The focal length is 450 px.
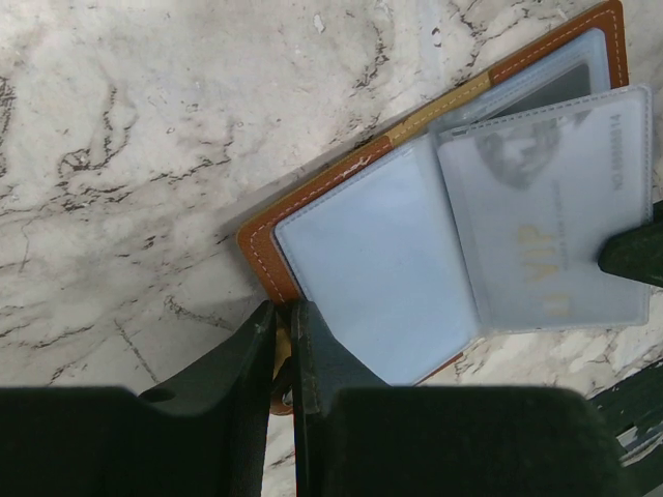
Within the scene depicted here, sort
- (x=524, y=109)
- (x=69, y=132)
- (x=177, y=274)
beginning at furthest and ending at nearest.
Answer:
1. (x=524, y=109)
2. (x=177, y=274)
3. (x=69, y=132)

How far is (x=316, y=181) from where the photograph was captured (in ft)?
0.460

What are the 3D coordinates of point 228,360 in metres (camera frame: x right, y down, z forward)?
(-0.021, 0.023, 0.091)

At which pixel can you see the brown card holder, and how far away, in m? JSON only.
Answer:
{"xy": [298, 223], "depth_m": 0.140}

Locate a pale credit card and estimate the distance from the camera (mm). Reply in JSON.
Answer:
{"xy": [547, 228], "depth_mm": 157}

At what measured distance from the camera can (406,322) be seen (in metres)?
0.170

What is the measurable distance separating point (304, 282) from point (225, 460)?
0.311 ft

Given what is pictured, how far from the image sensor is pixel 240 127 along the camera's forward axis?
0.130 meters

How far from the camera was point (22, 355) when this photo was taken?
126 millimetres

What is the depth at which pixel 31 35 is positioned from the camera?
0.336ft

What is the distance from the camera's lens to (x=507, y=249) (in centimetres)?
16.5

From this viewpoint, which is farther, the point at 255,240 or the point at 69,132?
the point at 255,240

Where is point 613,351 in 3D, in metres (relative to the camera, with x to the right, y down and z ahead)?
(0.154, 0.057, 0.252)

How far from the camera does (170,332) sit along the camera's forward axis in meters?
0.143

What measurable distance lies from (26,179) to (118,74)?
36 mm

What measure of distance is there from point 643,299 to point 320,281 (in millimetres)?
115

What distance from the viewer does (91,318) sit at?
13.1 cm

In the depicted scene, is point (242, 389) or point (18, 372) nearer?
point (242, 389)

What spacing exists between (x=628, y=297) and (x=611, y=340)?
0.099 m
